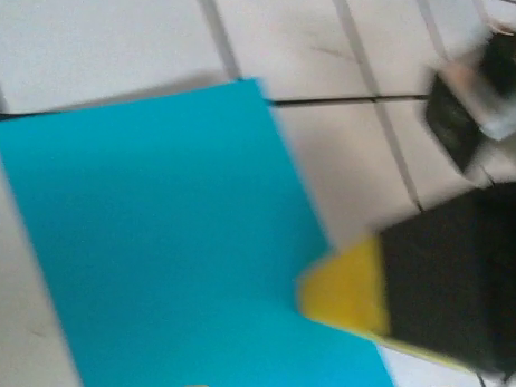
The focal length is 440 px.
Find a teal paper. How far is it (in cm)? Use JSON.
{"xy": [173, 229], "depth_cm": 17.4}
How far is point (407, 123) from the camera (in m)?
0.290
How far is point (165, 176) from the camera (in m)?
0.178
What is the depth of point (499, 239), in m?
0.146
